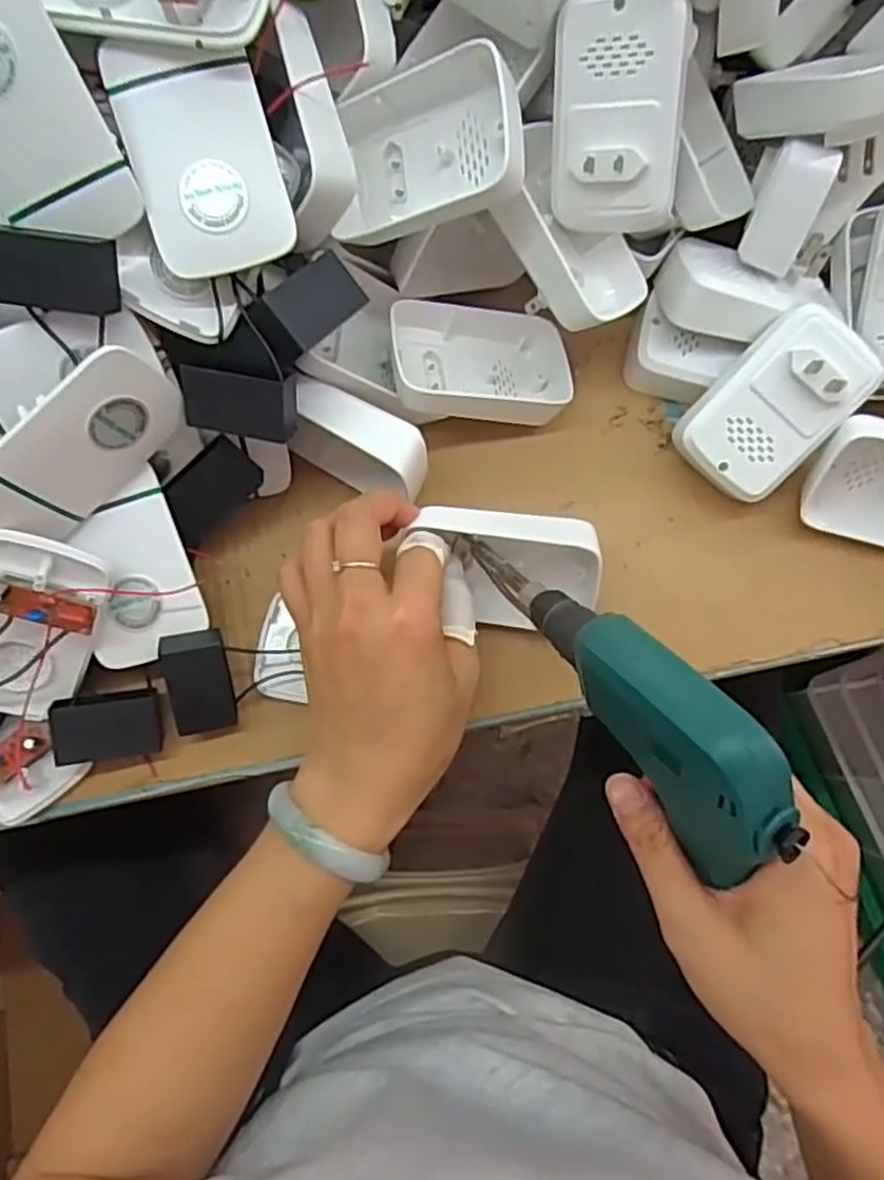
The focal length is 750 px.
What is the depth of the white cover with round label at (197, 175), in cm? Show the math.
Edge pixels: (158, 46), (229, 275)
Physical span parallel to the image plane ≈ 9.8 cm
Apparent span = √((229 − 158)² + (275 − 46)²) = 240 px
Distance from the camera = focal length × physical span ÷ apparent span = 750 × 9.8 ÷ 240 = 30.6 cm
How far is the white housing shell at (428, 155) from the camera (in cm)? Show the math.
Edge pixels: (489, 41), (336, 240)
Physical span parallel to the image plane ≈ 11.1 cm
Apparent span = √((489 − 336)² + (240 − 41)²) = 251 px
Distance from the camera = focal length × physical span ÷ apparent span = 750 × 11.1 ÷ 251 = 33.2 cm
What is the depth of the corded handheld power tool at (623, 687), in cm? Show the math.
Edge pixels: (470, 536), (723, 890)
Physical span parallel to the image plane ≈ 17.3 cm
Apparent span = √((723 − 470)² + (890 − 536)²) = 435 px
Distance from the camera = focal length × physical span ÷ apparent span = 750 × 17.3 ÷ 435 = 29.8 cm
